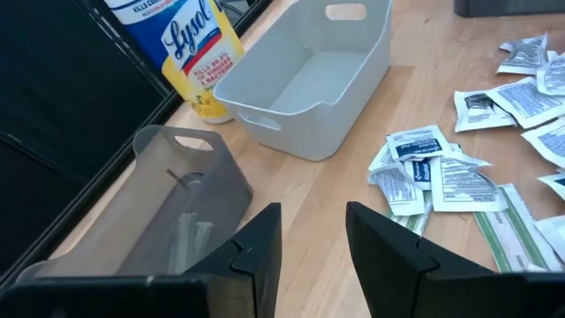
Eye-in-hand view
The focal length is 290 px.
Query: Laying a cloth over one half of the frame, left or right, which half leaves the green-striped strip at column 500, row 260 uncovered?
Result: Left
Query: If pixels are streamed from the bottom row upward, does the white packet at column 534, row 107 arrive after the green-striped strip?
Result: Yes
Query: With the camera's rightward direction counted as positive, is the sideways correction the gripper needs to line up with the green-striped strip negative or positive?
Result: Positive
